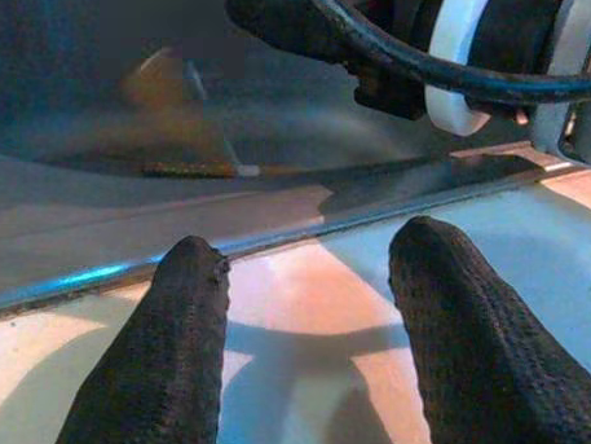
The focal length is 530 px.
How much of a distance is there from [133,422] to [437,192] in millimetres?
142

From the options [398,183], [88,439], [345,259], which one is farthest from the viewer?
[398,183]

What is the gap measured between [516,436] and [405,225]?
0.149 feet

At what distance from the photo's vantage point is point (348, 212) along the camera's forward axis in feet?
0.502

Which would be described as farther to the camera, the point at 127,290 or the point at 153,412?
the point at 127,290

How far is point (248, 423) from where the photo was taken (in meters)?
0.099

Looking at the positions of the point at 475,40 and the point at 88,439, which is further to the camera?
the point at 475,40

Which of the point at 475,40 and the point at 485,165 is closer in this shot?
the point at 475,40

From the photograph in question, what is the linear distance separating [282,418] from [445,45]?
11.8 cm

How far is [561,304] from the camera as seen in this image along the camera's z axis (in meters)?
0.153

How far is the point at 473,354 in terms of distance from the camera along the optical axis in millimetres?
69

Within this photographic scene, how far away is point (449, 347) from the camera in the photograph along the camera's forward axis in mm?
75

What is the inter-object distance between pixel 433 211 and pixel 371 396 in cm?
8.1

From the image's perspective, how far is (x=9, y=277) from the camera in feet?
0.340

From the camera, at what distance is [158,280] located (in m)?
0.080

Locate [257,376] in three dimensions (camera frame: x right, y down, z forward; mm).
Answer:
(-8, 32, 108)

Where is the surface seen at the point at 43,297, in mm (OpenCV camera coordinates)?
(-51, 15, 104)

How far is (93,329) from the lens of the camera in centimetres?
10.3

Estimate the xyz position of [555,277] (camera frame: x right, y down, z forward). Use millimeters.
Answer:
(77, 17, 160)

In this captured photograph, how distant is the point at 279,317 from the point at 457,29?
0.101 meters

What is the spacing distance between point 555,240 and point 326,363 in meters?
0.099

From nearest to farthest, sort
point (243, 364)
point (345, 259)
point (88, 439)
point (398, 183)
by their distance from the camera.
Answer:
1. point (88, 439)
2. point (243, 364)
3. point (345, 259)
4. point (398, 183)

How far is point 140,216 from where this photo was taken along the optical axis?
0.122 meters
